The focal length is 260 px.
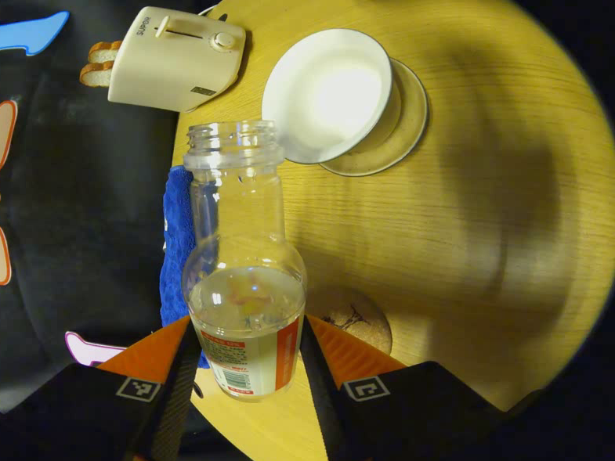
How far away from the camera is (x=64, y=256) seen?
0.288 metres

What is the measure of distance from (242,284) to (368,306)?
3.87 inches

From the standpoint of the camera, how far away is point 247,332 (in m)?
0.095

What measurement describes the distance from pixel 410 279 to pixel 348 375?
0.079 metres

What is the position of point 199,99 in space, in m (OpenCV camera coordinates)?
(-0.142, -0.211, 0.281)

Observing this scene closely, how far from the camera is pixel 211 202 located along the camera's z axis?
8.7cm

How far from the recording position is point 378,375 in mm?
79

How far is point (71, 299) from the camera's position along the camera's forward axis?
300mm

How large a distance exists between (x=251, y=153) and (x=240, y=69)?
11.10 inches

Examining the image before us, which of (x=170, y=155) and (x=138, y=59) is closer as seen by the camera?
(x=138, y=59)

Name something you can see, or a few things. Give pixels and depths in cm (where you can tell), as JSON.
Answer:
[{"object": "round coaster", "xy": [357, 318], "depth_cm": 16.3}, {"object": "clear water bottle", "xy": [240, 244]}, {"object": "white teacup", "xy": [330, 91]}]

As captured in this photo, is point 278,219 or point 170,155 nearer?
point 278,219

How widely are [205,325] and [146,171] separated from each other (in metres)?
0.440

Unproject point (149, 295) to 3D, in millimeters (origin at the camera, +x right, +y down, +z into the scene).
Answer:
(-327, 166, 439)

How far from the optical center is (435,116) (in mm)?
126

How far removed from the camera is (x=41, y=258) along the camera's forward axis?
0.247 m

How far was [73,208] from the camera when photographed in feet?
0.963

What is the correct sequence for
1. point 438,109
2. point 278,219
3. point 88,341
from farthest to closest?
point 88,341 > point 438,109 > point 278,219
